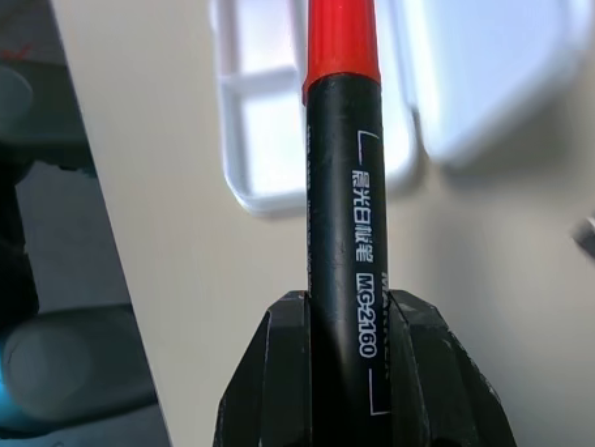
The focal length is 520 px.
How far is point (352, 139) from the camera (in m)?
0.115
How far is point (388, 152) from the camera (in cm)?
23.8
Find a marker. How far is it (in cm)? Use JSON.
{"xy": [347, 216], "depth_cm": 11.2}
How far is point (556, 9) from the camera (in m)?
0.161
